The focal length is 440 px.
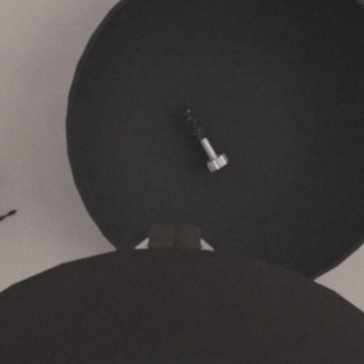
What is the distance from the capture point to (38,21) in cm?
27.1

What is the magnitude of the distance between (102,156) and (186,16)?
0.10 meters

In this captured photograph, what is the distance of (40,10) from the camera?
0.886 ft

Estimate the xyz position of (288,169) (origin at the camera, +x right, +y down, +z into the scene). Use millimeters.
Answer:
(69, -8, 287)

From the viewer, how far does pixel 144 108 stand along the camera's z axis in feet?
0.90

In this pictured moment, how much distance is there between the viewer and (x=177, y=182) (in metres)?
0.29

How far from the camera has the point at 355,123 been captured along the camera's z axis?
266mm

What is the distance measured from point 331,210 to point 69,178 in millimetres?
168

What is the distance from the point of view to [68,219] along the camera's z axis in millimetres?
295

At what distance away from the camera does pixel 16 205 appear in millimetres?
293

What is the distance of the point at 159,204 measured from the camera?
28.1 cm

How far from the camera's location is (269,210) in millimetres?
287

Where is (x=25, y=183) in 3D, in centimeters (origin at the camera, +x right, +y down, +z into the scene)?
(-10.3, 0.1, 29.0)

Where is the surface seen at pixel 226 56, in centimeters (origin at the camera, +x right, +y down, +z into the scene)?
(2.8, -7.9, 27.3)
